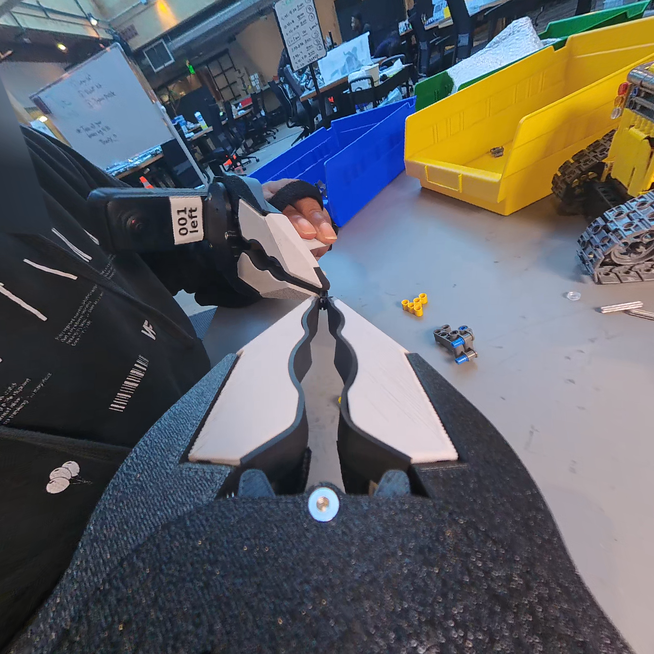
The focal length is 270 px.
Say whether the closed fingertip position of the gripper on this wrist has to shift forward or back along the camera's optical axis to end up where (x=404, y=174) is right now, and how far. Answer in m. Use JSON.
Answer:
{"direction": "forward", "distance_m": 0.382}

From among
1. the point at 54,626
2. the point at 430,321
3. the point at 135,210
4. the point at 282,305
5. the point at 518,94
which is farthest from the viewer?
the point at 518,94

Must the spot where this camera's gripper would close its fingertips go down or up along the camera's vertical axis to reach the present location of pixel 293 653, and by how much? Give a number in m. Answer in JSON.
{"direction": "down", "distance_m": 0.058}

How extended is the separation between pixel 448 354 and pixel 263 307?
247 mm

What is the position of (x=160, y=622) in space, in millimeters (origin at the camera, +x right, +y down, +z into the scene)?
(-24, 42, 39)

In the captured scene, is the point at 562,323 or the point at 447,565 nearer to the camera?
the point at 447,565

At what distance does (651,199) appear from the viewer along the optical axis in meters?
0.196

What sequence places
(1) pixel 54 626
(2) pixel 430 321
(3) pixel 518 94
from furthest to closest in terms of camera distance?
1. (3) pixel 518 94
2. (2) pixel 430 321
3. (1) pixel 54 626

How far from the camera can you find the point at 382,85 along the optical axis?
5.739ft

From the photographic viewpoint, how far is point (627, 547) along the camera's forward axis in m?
0.125

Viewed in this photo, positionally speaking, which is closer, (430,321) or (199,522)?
(199,522)

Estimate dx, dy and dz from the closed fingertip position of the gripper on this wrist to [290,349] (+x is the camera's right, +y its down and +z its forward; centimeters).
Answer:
(-1.3, 2.2, -5.6)

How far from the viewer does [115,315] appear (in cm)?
23.9

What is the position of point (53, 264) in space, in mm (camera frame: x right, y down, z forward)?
(-214, -49, 215)

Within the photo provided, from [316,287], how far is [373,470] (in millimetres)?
115

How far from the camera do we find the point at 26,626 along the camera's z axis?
0.161 meters

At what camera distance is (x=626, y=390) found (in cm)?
16.7

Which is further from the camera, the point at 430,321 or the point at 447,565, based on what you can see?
the point at 430,321

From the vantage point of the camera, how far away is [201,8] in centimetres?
478.3

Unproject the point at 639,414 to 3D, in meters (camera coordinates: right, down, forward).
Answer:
(0.179, 0.050, 0.157)

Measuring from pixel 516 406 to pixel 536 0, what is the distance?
3938mm

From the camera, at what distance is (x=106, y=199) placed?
7.22 inches

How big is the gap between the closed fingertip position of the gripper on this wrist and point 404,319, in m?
0.141

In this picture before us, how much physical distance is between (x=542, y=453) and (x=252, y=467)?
17.8 cm

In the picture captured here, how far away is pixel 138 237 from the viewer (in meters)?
0.210

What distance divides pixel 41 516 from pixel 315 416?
0.587ft

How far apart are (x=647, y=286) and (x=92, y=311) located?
0.434 m
